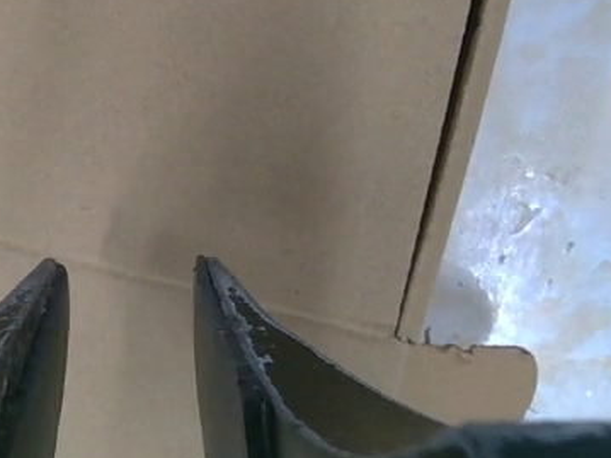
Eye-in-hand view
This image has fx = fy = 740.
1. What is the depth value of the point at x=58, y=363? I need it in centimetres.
14.7 centimetres
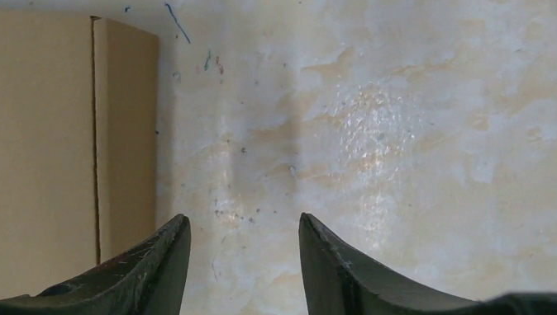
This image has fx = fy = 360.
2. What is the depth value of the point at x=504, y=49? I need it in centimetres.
19.2 centimetres
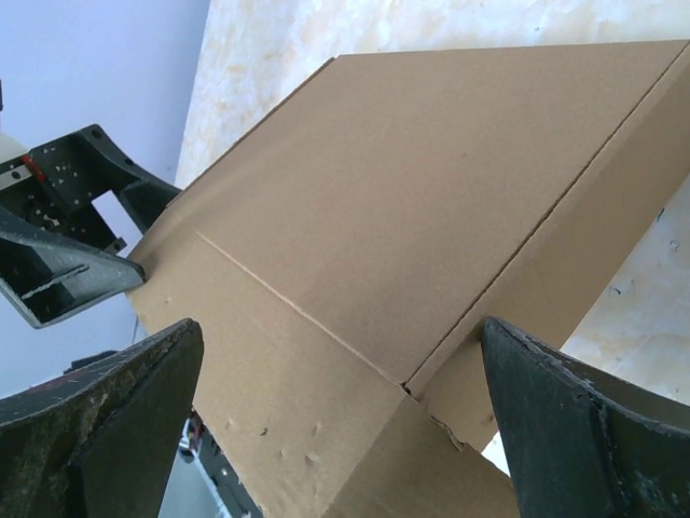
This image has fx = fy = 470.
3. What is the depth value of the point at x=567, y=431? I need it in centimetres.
9.0 centimetres
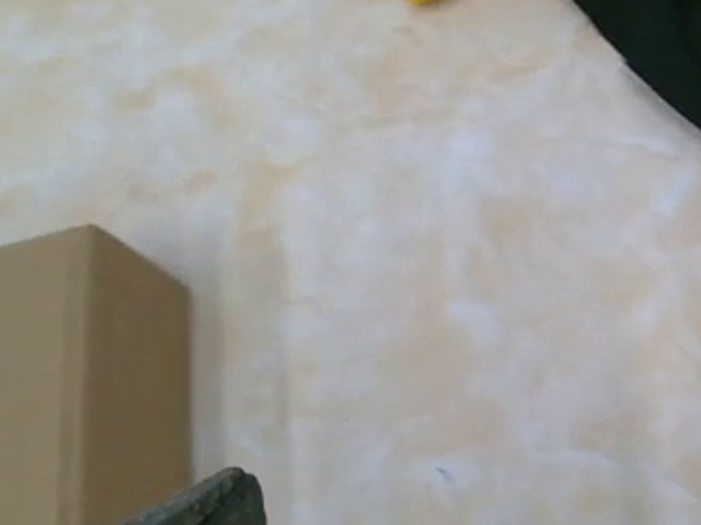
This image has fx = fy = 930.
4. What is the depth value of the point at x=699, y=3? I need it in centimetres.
33.1 centimetres
